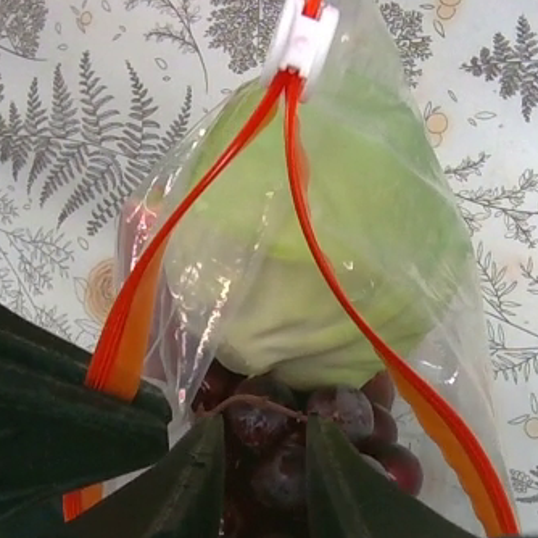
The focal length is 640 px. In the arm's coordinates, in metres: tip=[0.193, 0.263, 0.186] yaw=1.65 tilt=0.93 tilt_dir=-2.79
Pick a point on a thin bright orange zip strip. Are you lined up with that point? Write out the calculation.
Thin bright orange zip strip: pixel (116, 364)
Spot straight below the gripper: (294, 418)
Offset right in the image ~ -0.023 m
Offset up in the image ~ 0.015 m
Image right, in the arm's axes = (cos(yaw), sin(yaw)) = (cos(1.65), sin(1.65)) = (-0.079, 0.997)
Image up, in the arm's axes = (-sin(yaw), cos(yaw)) = (-0.997, -0.079)
Move = offset right * image right + offset up * image up = -0.023 * (-0.079, 0.997) + 0.015 * (-0.997, -0.079) = (-0.013, -0.024) m
New position = tip + move = (0.193, 0.263) + (-0.013, -0.024) = (0.180, 0.239) m
Distance to move = sqrt((-0.013)**2 + (-0.024)**2) = 0.027 m
Lined up (within 0.02 m)? 0.027 >= 0.02, so no
